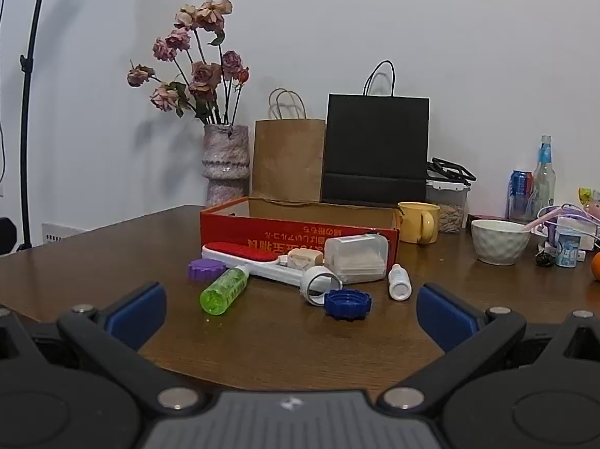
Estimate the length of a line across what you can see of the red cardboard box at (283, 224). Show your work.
Actual size ≈ 32.6 cm
Endpoints: (200, 213), (397, 240)
Size in the image = √((397 - 200)² + (240 - 213)²) = 199 px
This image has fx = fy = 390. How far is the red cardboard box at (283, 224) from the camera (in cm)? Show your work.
Depth = focal length × actual size / size in the image = 390 × 32.6 / 199 = 63.9 cm
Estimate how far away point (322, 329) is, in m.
0.39
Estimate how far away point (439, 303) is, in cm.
11.8
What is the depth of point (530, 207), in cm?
85.9
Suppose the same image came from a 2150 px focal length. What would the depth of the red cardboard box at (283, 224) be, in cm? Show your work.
Depth = focal length × actual size / size in the image = 2150 × 32.6 / 199 = 352.2 cm
